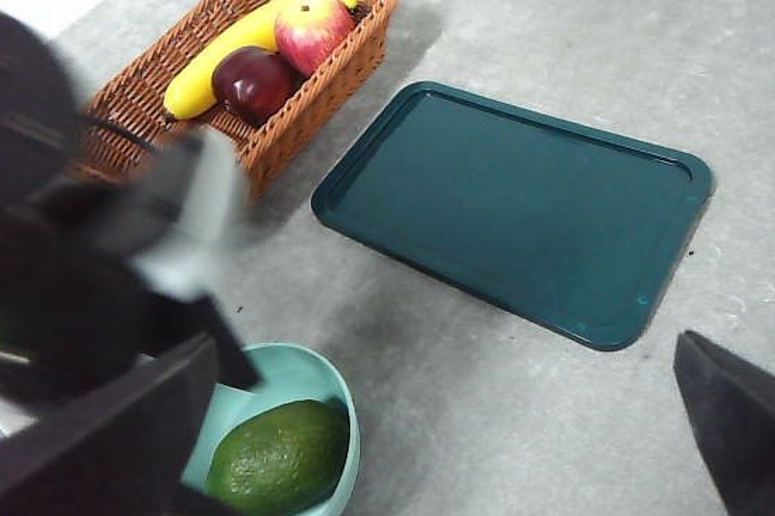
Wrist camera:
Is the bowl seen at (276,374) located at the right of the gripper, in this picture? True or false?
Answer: False.
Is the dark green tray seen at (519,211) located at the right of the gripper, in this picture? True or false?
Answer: True.
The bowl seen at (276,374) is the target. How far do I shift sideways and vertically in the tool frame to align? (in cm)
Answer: left 10 and down 16
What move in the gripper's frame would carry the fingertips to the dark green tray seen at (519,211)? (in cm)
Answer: right 5, down 10 and forward 32
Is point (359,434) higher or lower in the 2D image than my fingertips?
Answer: Lower.
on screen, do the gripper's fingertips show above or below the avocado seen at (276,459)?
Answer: Above.
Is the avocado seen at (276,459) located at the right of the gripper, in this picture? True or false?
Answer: False.
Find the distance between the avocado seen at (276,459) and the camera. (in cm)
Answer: 33
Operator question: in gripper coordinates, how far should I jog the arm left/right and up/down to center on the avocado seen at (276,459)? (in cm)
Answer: left 9 and down 17
